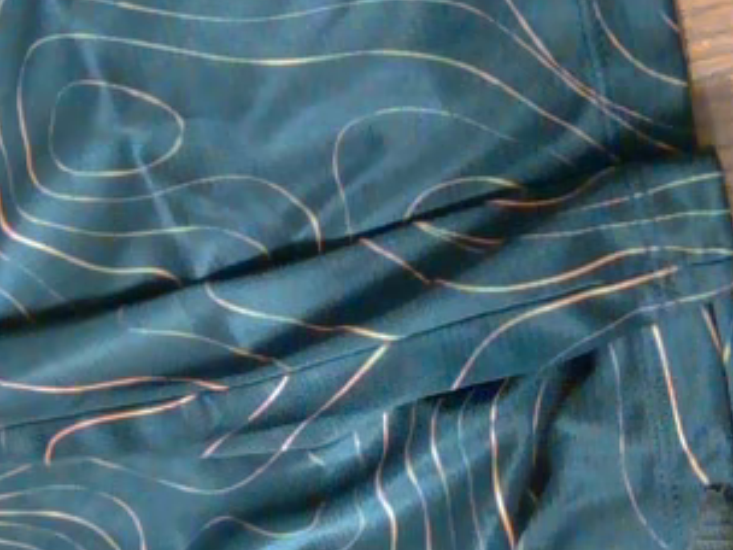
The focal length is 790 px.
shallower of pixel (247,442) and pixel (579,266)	pixel (579,266)
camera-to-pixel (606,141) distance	197 millimeters
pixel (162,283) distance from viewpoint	236 millimeters
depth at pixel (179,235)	228 millimeters
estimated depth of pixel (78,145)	223 millimeters
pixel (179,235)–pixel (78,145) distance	40 millimeters
